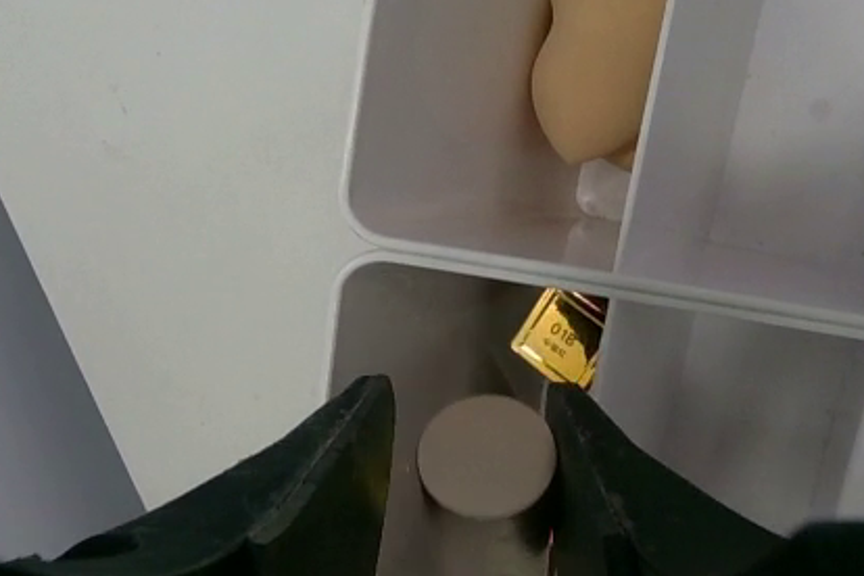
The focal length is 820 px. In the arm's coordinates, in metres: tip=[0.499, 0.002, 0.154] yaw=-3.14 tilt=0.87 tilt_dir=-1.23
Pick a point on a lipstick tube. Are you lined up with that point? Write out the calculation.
Lipstick tube: pixel (476, 464)
Going straight down, the gripper lands at: (557, 358)
Error right in the image ~ 0.012 m, after correcting for the viewing angle (in raw pixels, the point is left of the landing spot)
Error up in the image ~ -0.005 m
Image right, in the arm's axes = (cos(yaw), sin(yaw)) = (cos(-3.14), sin(-3.14)) = (-1.000, -0.002)
Image up, in the arm's axes = (-sin(yaw), cos(yaw)) = (0.002, -1.000)
Move = error right * image right + error up * image up = 0.012 * (-1.000, -0.002) + (-0.005) * (0.002, -1.000) = (-0.012, 0.005) m
New position = tip + move = (0.499, 0.002) + (-0.012, 0.005) = (0.487, 0.007) m
Length of the move = sqrt((-0.012)**2 + 0.005**2) = 0.013 m
Lined up (within 0.02 m)? 0.013 < 0.02, so yes
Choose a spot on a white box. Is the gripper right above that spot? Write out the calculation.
White box: pixel (664, 105)
Going straight down, the gripper lands at: (557, 358)
Error right in the image ~ 0.030 m
Error up in the image ~ 0.054 m
Image right, in the arm's axes = (cos(yaw), sin(yaw)) = (cos(-3.14), sin(-3.14)) = (-1.000, -0.002)
Image up, in the arm's axes = (-sin(yaw), cos(yaw)) = (0.002, -1.000)
Move = error right * image right + error up * image up = 0.030 * (-1.000, -0.002) + 0.054 * (0.002, -1.000) = (-0.030, -0.054) m
New position = tip + move = (0.499, 0.002) + (-0.030, -0.054) = (0.469, -0.052) m
Length of the move = sqrt((-0.030)**2 + (-0.054)**2) = 0.062 m
Lined up (within 0.02 m)? 0.062 >= 0.02, so no
